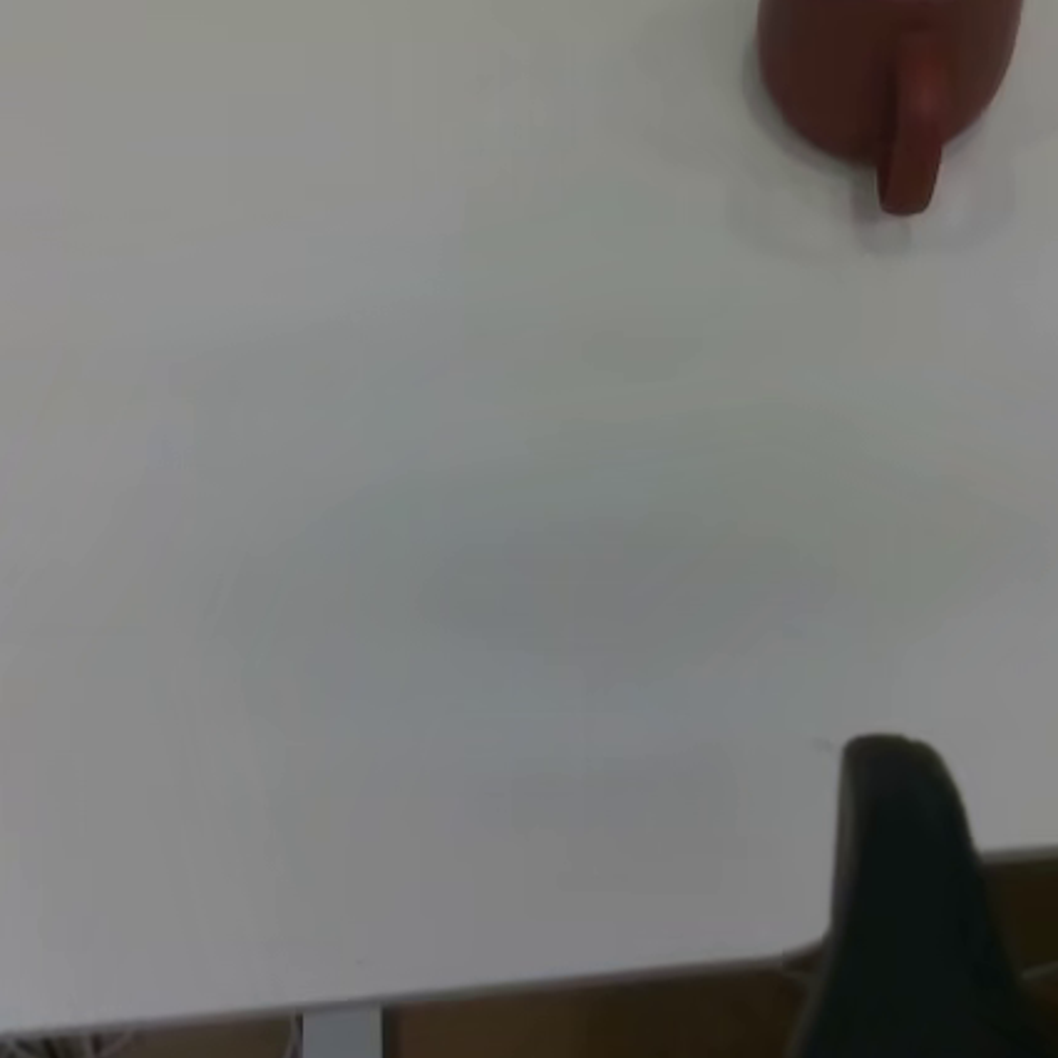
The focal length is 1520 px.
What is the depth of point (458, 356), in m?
0.536
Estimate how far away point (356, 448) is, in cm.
52.2
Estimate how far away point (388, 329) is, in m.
0.540
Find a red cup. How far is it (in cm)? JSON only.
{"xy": [892, 21], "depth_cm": 50.0}
